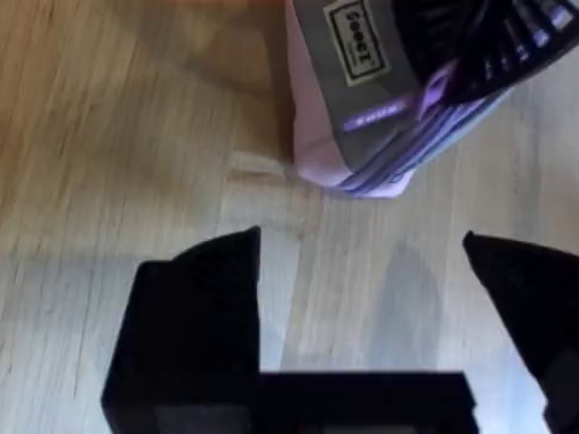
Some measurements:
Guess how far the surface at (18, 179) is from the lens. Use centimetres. It's 19.0 centimetres away.
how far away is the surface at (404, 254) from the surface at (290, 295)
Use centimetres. roughly 7.4 centimetres
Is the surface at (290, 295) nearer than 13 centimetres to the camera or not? no
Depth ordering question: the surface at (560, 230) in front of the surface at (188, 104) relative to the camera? no
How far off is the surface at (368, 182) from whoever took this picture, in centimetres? Estimated at 21.7 centimetres.
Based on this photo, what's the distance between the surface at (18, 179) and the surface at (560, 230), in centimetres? The distance is about 32.0 centimetres.
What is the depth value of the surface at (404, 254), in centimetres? Estimated at 25.5 centimetres.
